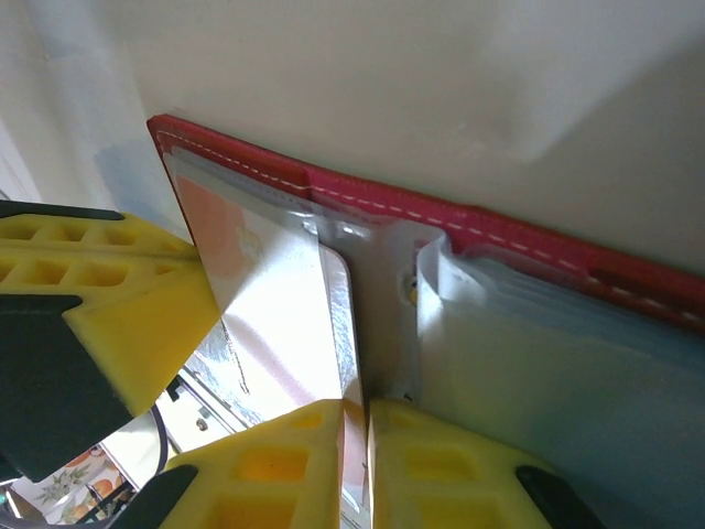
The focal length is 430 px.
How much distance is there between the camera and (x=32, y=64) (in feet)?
0.490

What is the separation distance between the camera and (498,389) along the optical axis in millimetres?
62

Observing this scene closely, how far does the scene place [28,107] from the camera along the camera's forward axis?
0.185m

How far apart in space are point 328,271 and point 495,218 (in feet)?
0.105

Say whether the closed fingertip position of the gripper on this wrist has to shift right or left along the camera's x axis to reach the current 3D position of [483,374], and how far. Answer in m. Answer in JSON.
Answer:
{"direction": "right", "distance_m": 0.018}

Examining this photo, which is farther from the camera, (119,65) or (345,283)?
(119,65)

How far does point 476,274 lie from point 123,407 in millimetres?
96

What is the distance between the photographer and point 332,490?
60 millimetres

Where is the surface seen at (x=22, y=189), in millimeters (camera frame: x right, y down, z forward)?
(-257, -59, 335)

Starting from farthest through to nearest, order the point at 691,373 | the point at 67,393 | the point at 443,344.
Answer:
the point at 67,393, the point at 443,344, the point at 691,373

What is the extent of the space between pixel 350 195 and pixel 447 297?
2.1 cm

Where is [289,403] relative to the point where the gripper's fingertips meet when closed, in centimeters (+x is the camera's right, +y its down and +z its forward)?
(-2.0, 0.8, 3.6)

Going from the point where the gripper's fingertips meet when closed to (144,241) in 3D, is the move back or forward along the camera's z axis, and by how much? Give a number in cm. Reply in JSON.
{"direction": "forward", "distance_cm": 2.8}

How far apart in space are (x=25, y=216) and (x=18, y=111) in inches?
4.82

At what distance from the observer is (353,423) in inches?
3.74

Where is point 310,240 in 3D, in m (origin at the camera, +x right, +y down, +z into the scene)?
(-0.007, -0.004, 0.074)

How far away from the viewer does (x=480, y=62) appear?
0.045 m

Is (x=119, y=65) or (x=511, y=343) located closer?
(x=511, y=343)

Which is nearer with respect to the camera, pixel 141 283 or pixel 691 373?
pixel 691 373

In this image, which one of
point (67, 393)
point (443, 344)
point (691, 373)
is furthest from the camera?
point (67, 393)

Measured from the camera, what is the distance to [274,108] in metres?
0.071

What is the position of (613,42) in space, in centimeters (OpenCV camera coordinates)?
(2.2, -1.9, 3.6)

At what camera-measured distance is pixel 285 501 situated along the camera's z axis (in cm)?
5.7

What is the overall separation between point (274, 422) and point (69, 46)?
116mm

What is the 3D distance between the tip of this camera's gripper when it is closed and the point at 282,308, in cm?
2.9

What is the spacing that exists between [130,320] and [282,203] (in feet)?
0.171

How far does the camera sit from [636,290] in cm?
4.4
